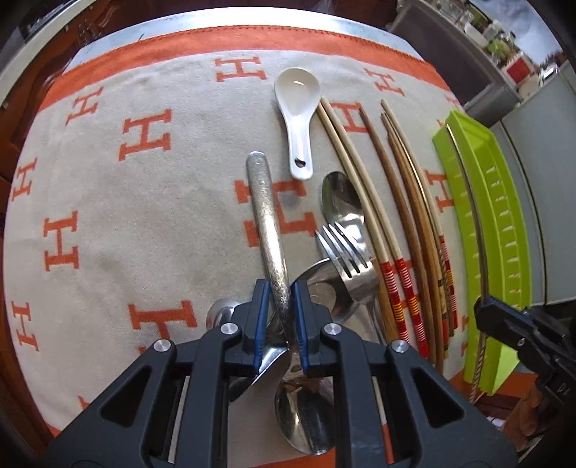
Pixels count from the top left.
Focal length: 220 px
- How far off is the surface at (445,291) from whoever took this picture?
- around 14.6 cm
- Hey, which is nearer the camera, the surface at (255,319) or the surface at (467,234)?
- the surface at (255,319)
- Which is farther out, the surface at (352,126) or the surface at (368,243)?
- the surface at (352,126)
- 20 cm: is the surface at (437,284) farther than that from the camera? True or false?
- false
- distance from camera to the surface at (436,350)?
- around 13.2 cm
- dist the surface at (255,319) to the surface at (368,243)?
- around 9.9 cm
